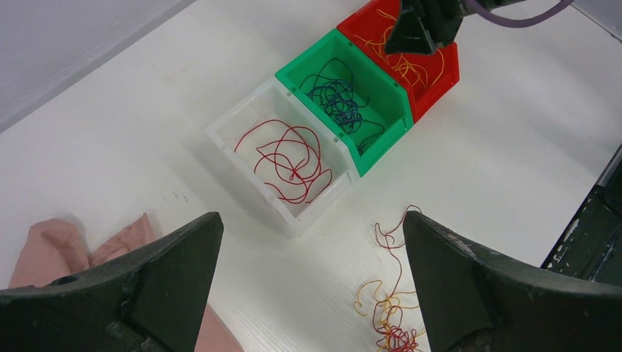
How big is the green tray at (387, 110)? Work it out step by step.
Actual span ≈ 18.5 cm
Opposite edges: (310, 48), (393, 144)
Apparent span = √((393 - 310)² + (144 - 48)²) = 127 px
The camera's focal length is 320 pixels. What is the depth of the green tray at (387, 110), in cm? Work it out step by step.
Distance = focal length · actual span / apparent span = 320 · 18.5 / 127 = 46.6 cm
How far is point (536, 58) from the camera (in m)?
0.578
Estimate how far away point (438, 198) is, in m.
0.485
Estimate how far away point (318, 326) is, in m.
0.418
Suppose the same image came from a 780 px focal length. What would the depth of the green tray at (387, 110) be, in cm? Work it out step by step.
Distance = focal length · actual span / apparent span = 780 · 18.5 / 127 = 113.6 cm
